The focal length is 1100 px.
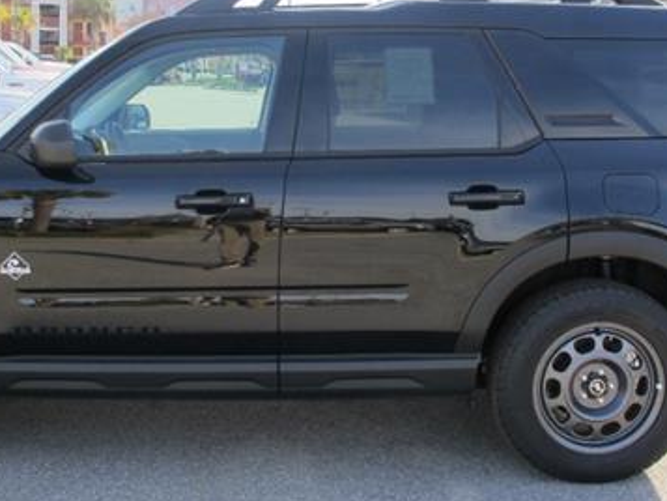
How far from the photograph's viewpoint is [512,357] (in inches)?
170

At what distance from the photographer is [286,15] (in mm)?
4347

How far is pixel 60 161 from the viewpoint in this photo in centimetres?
399

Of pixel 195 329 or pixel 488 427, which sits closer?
pixel 195 329

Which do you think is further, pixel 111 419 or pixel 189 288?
pixel 111 419

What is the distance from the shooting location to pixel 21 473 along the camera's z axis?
432 centimetres

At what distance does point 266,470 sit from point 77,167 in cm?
142

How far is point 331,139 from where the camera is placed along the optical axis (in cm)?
425

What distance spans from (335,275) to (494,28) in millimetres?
1185

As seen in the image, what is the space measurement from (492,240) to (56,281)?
5.42ft

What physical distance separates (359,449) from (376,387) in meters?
0.53

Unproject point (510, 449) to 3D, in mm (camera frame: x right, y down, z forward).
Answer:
(737, 828, 4751)

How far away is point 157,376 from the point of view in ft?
13.7

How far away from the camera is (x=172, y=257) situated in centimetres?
412

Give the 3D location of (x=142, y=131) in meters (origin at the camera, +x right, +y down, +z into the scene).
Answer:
(-0.74, -0.46, 4.22)

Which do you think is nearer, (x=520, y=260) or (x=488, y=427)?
(x=520, y=260)

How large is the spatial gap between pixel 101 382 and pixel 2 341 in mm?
417

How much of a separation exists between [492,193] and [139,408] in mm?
1992

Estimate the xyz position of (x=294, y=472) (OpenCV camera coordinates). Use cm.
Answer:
(-16, 88, 445)

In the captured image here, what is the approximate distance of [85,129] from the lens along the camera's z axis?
4208 millimetres

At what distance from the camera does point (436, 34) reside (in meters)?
4.38
